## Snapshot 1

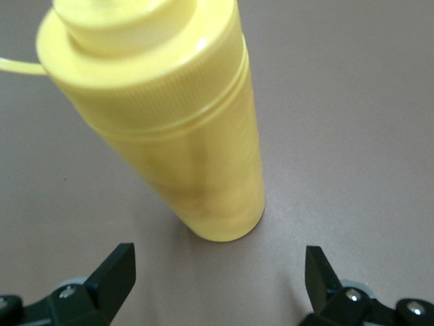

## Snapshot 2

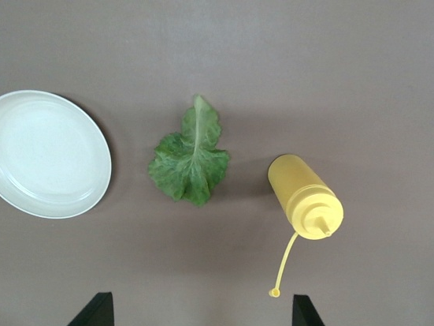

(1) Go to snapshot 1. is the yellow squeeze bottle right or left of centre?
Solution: Left
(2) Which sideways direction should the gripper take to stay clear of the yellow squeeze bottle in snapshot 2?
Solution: Left
